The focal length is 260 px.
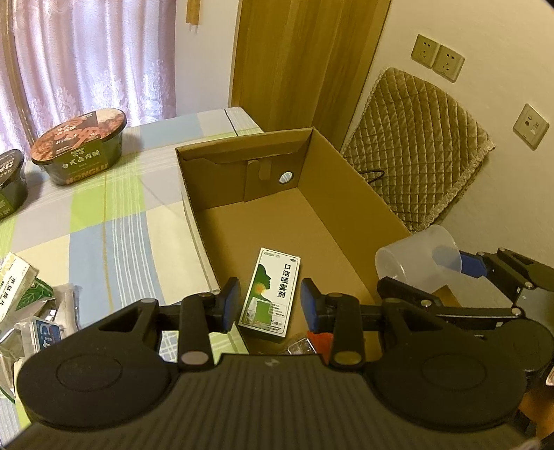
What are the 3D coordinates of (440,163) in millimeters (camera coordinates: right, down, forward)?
(457, -170, 612)

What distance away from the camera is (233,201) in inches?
16.96

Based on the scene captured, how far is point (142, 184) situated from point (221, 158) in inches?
7.47

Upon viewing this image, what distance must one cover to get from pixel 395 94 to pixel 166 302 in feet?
2.625

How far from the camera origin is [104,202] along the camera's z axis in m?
0.389

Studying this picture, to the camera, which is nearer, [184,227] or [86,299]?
[86,299]

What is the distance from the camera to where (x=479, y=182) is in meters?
0.578

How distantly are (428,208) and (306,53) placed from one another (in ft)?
1.854

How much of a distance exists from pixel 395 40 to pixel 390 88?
188 millimetres

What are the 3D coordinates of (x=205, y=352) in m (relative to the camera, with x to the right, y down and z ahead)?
(-0.020, 0.035, 0.064)

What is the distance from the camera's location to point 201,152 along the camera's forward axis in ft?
1.074

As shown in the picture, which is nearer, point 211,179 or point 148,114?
point 211,179

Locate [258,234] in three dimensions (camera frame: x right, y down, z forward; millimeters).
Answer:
(-29, 15, 407)

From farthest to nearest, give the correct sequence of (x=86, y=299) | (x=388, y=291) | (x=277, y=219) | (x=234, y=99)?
(x=234, y=99), (x=277, y=219), (x=86, y=299), (x=388, y=291)

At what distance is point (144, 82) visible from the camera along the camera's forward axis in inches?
44.75

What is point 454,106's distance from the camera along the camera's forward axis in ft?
1.735

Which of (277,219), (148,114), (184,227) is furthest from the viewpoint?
(148,114)

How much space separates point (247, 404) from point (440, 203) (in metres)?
0.754

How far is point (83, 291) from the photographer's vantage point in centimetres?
28.9

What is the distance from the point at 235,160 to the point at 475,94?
2.200ft

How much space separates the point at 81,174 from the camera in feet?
1.298

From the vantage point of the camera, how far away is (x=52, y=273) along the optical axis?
0.946 ft
